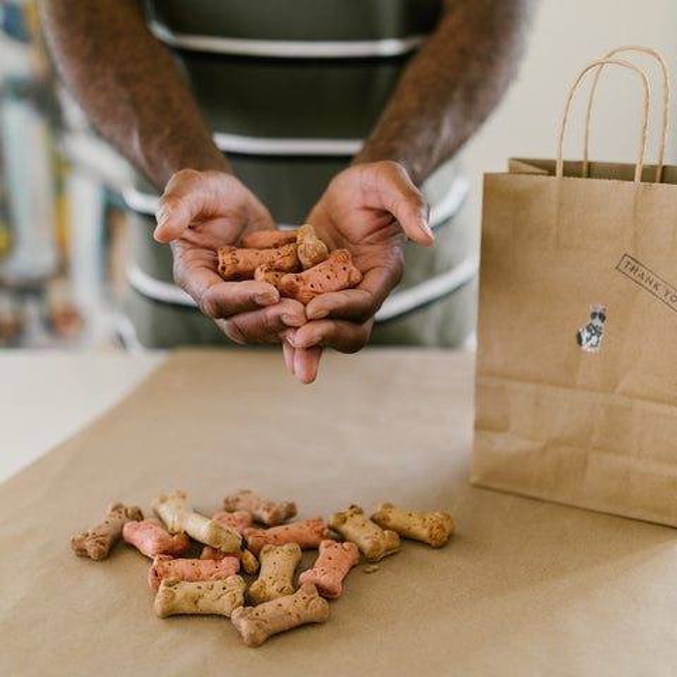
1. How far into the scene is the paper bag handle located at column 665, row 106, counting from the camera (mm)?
687 millimeters.
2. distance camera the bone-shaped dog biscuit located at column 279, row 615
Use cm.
67.8 centimeters.
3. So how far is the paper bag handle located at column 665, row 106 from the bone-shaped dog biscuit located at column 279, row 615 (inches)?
13.2 inches.
